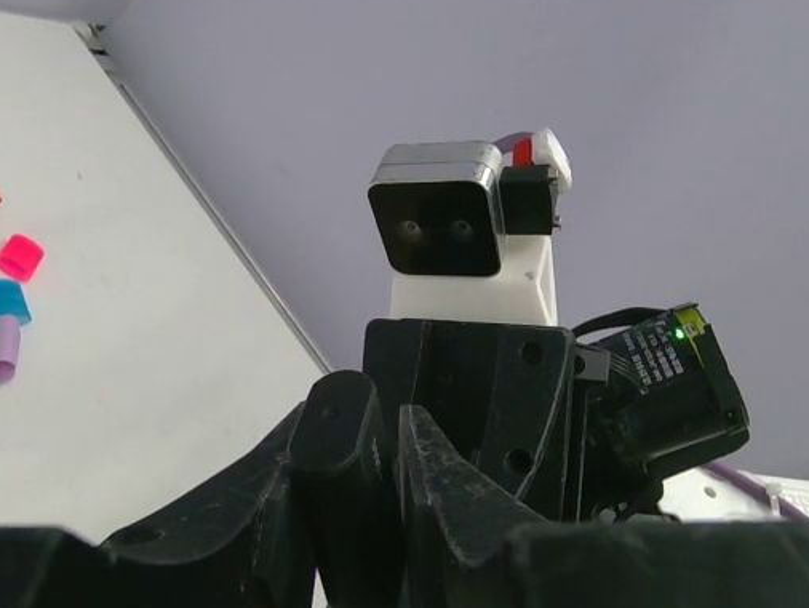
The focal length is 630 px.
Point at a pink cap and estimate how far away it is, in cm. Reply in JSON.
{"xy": [21, 255], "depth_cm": 46.5}
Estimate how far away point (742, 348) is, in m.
0.684
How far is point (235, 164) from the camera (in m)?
0.766
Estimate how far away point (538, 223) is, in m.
0.215
